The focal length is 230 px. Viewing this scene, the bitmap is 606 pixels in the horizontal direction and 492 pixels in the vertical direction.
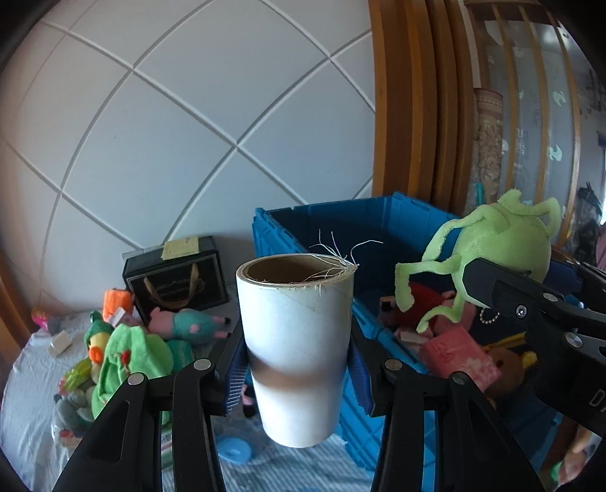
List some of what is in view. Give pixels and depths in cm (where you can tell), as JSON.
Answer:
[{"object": "black gift box", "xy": [176, 280], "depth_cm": 56.0}, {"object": "cloth-covered table", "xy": [23, 363]}, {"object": "teal pig plush", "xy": [193, 327], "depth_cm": 46.5}, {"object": "blue crate", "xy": [383, 223], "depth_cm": 63.5}, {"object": "pink packet", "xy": [458, 356]}, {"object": "white cardboard tube", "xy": [297, 341], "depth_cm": 8.1}]

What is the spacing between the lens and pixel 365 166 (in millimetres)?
766

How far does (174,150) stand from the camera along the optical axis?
535mm

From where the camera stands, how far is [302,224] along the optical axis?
1.732 feet

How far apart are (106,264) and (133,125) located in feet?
1.468

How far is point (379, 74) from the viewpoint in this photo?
53.5cm

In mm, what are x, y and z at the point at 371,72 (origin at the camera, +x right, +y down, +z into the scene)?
(256, -649, 598)

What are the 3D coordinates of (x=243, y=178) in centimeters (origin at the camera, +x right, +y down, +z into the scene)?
(-16.2, -23.2, 64.8)

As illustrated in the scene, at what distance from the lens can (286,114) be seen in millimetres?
597

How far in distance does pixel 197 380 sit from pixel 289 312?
41mm

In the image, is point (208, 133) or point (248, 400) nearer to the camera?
point (248, 400)

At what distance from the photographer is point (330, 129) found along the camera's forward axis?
66.2 centimetres

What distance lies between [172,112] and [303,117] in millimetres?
386

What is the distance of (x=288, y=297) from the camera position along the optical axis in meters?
0.079

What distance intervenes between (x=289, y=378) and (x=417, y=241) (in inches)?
22.59

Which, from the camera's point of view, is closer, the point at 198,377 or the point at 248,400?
the point at 198,377

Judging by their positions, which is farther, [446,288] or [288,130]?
[288,130]

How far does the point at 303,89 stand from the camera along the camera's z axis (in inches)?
22.59
